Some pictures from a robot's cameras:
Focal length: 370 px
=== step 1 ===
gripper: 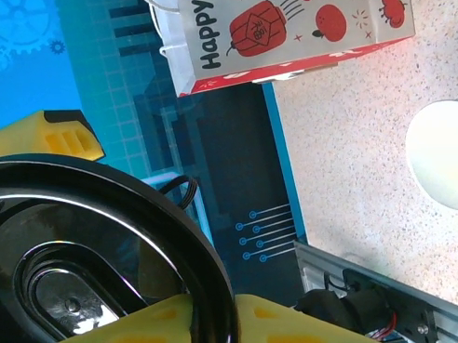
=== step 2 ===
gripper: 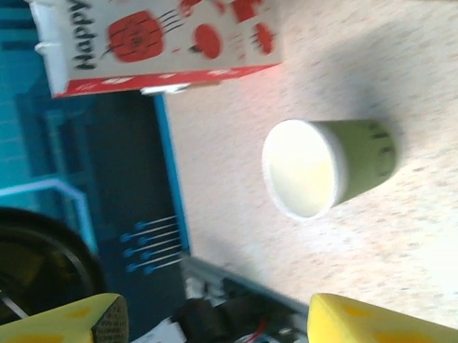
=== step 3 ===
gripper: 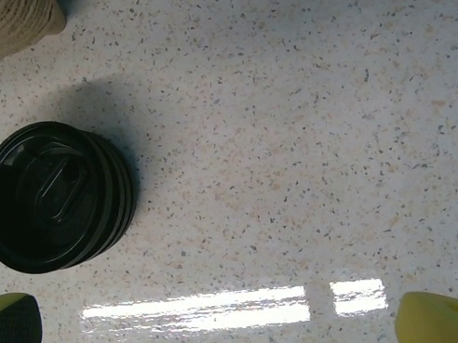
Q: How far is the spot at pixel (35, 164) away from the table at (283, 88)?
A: Approximately 16.7 cm
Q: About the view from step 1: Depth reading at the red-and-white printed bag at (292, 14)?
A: Approximately 37.2 cm
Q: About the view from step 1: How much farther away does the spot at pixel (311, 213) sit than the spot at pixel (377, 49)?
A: Approximately 29.7 cm
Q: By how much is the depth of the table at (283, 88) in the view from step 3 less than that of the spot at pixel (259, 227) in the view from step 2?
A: 34.4 cm
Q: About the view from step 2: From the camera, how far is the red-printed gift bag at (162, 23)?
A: Approximately 37.5 cm
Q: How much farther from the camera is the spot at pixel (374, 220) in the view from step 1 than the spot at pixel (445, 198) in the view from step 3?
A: 34.8 cm
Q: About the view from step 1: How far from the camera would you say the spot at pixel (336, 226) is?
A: Approximately 69.4 cm
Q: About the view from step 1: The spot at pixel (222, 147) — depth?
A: Approximately 85.8 cm
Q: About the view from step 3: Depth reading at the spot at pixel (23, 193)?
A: Approximately 22.8 cm
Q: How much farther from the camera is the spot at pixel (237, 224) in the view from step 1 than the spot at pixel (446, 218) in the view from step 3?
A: 63.7 cm
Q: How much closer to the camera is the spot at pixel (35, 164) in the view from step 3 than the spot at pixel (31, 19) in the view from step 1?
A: 51.8 cm
